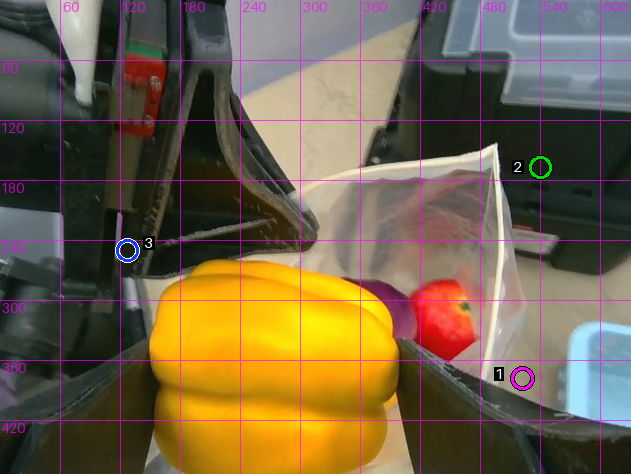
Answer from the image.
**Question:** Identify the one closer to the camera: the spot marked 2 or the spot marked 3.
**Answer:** the spot marked 3

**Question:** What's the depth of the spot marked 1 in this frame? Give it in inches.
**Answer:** 13.8 in

